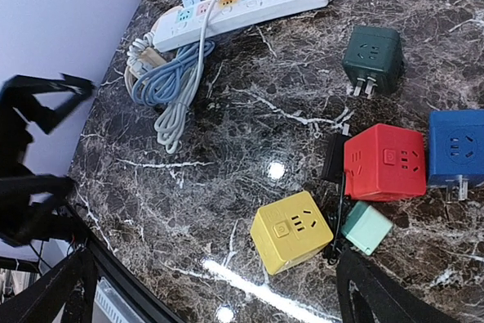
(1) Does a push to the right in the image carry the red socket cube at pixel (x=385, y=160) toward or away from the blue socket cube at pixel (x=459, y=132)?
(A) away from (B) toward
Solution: B
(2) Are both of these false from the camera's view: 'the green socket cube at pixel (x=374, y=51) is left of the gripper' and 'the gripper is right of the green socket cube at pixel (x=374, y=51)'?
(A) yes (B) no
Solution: A
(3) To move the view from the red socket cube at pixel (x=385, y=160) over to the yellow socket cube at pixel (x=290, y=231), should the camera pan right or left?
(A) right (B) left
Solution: B
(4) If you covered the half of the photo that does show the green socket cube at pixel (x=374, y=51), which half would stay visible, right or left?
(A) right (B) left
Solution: B
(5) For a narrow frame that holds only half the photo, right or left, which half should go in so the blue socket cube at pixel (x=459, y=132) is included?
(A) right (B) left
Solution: A
